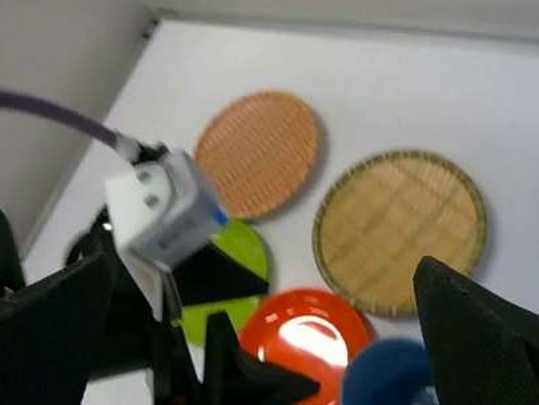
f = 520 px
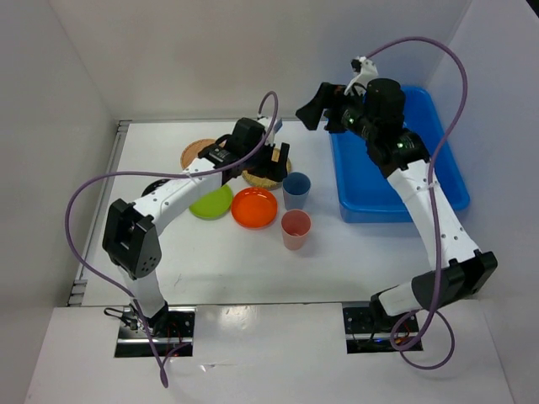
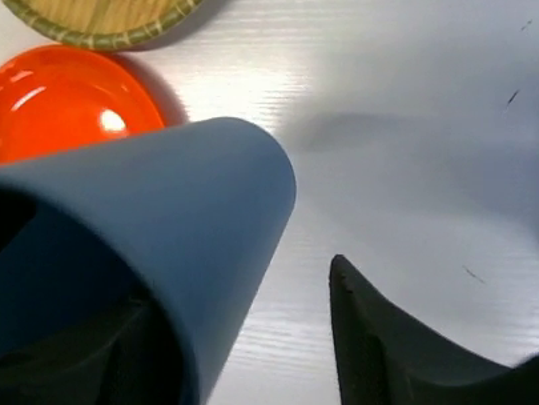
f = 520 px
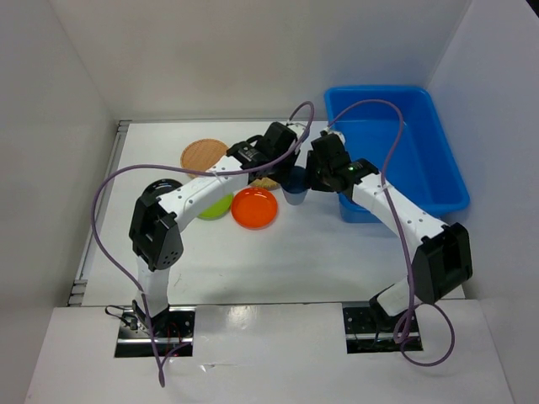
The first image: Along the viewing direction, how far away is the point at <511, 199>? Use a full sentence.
Along the camera's viewing axis, the point at <511, 199> is 50.3 centimetres out.

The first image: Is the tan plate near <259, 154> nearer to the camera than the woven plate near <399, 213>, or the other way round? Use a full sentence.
Of the woven plate near <399, 213> and the tan plate near <259, 154>, the lower depth value goes to the woven plate.

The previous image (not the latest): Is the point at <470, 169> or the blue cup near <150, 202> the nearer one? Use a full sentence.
From the camera's viewpoint, the closer of the point at <470, 169> and the blue cup near <150, 202> is the blue cup near <150, 202>.

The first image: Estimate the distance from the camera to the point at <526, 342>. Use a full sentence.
The camera is separated from the point at <526, 342> by 8.3 centimetres.

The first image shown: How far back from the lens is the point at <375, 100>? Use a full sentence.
The scene depth at the point at <375, 100> is 62.1 centimetres.

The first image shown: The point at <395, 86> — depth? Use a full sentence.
Looking through the camera, the point at <395, 86> is about 61.5 centimetres away.

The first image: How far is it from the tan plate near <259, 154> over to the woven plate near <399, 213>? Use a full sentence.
The tan plate near <259, 154> and the woven plate near <399, 213> are 20.1 centimetres apart.

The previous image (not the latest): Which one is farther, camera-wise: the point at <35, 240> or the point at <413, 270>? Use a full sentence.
Checking the point at <35, 240> against the point at <413, 270>, the farther from the camera turns out to be the point at <413, 270>.

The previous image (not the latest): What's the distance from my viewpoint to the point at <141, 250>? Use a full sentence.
The range from the camera to the point at <141, 250> is 10.9 centimetres.

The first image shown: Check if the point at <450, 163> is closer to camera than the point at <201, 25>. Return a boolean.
true

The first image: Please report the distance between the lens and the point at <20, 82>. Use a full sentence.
The estimated depth of the point at <20, 82> from the camera is 78.9 centimetres.

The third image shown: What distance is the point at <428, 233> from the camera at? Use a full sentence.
The depth of the point at <428, 233> is 28.7 centimetres.

